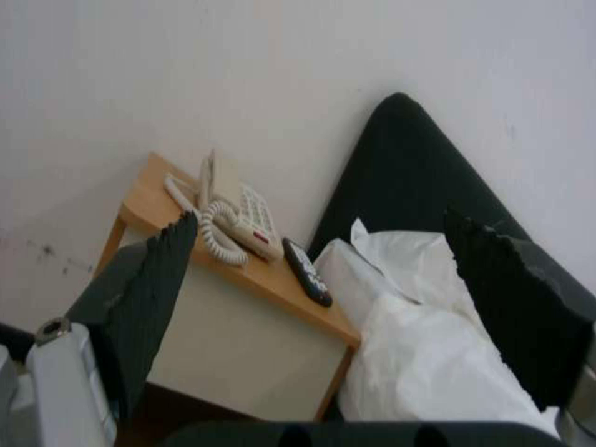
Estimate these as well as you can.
distance from camera to pixel (355, 91)? Report lengths in cm.
=> 75.3 centimetres
So how far away from us is pixel (566, 167) in this picture? Report lengths in cm.
=> 105.1 centimetres
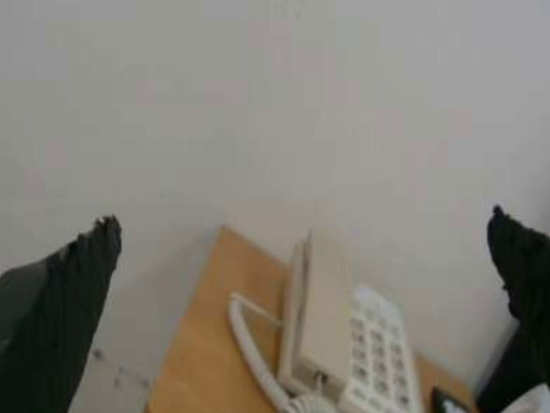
distance from camera to pixel (190, 148)? Report lengths in cm.
=> 61.5 centimetres
So how far away from us is pixel (456, 379) in this picture? Report lengths in cm.
=> 63.9 centimetres
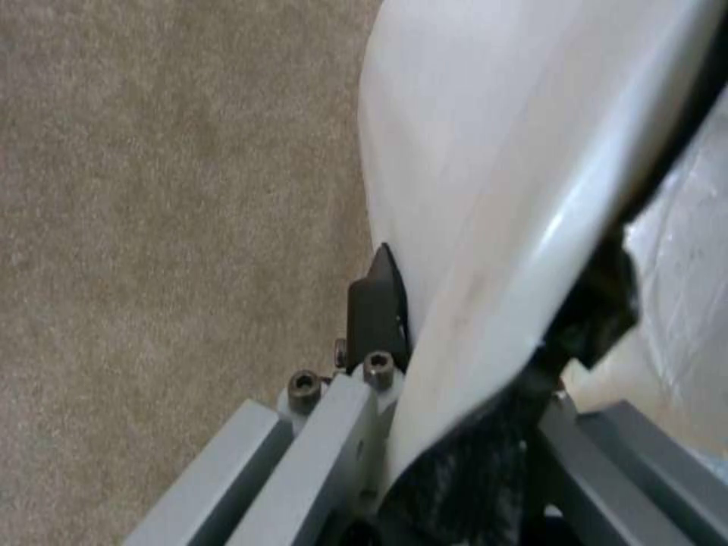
distance from camera to pixel (227, 362)? Report lengths in cm.
=> 35.0 centimetres
So how far away from us is pixel (71, 68) in this picture? Report lengths in cm.
=> 28.5 centimetres
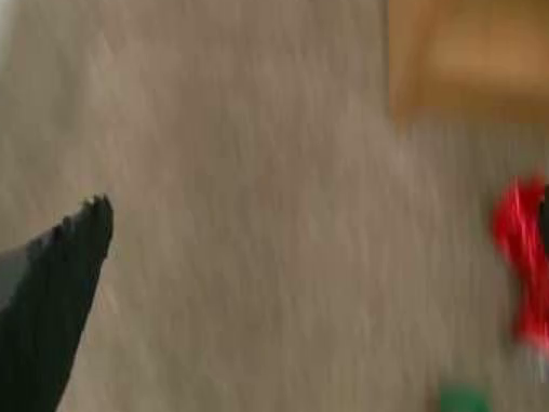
distance from camera to pixel (348, 367)? Report lengths in cm.
=> 44.8 centimetres
So how far away from us is pixel (179, 377) in this picture? Report lengths in cm.
=> 43.8 centimetres
